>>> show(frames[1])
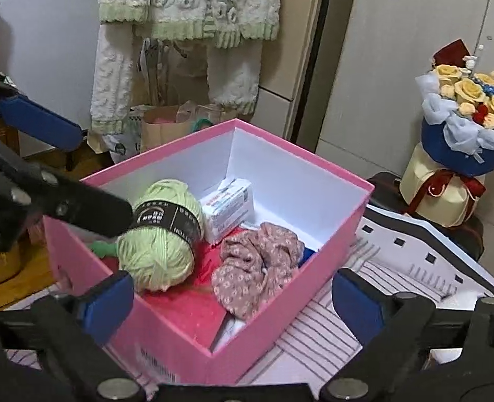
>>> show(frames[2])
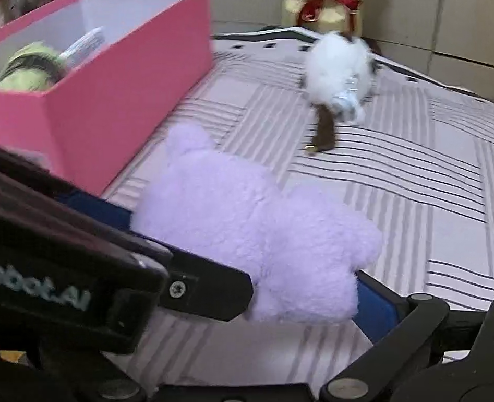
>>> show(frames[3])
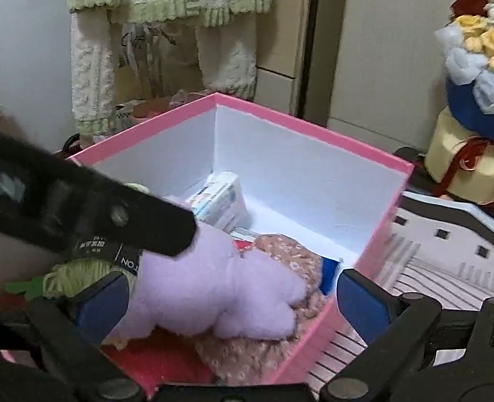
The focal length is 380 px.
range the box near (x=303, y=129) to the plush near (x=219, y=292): 174 millimetres
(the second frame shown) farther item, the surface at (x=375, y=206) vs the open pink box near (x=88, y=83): the surface at (x=375, y=206)
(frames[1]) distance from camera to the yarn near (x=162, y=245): 342 millimetres
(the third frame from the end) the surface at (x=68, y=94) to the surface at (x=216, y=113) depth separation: 282 millimetres
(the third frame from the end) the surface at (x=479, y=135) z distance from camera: 635 millimetres
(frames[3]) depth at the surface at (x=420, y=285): 335 millimetres
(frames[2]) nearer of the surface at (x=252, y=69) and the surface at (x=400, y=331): the surface at (x=400, y=331)
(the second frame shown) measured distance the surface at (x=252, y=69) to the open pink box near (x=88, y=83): 252 millimetres
